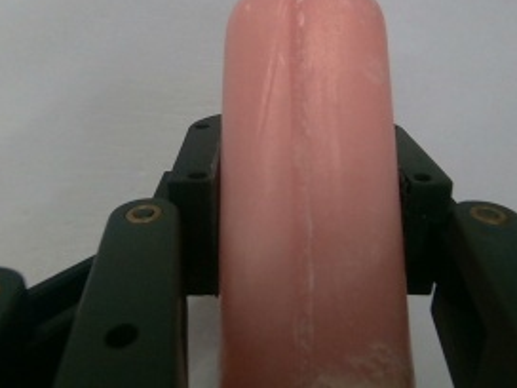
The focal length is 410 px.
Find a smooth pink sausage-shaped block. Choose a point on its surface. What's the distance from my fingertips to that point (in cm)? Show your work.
Where the fingertips would meet: pixel (284, 142), depth ≈ 10.8 cm
Smooth pink sausage-shaped block: pixel (314, 320), depth ≈ 6.7 cm
Forward = object depth - fingertip depth = 6.7 - 10.8 = -4.1 cm
Right of the fingertips ≈ 0.3 cm
Down from the fingertips ≈ 3.1 cm
Distance = √(forward² + right² + down²) = √((-4.1)² + 0.3² + 3.1²) = 5.1 cm
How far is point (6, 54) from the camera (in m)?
0.13
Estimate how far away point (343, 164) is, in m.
0.07
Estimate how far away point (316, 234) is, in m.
0.07
